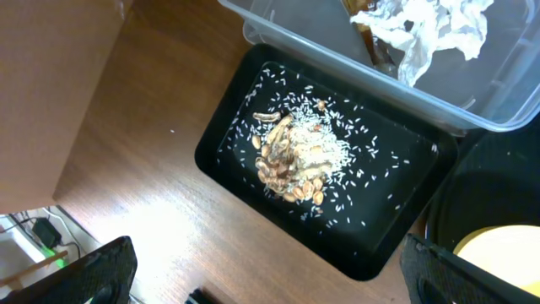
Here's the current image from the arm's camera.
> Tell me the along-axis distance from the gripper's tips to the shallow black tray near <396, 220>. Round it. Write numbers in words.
eighteen centimetres
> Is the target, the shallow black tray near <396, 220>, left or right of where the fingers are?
right
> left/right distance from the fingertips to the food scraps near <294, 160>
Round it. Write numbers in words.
right three centimetres
